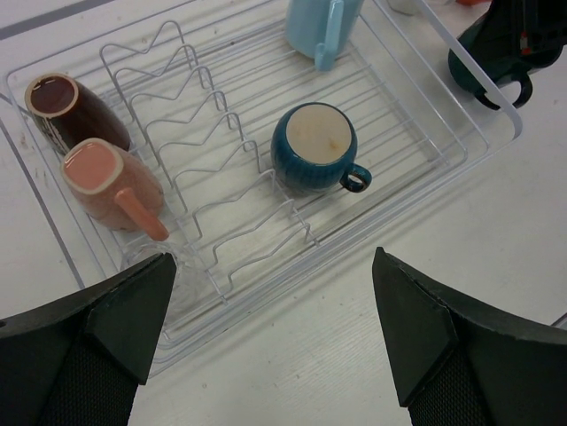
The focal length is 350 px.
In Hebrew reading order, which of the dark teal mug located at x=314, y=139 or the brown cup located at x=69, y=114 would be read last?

the brown cup

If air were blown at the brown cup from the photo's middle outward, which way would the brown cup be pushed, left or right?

left

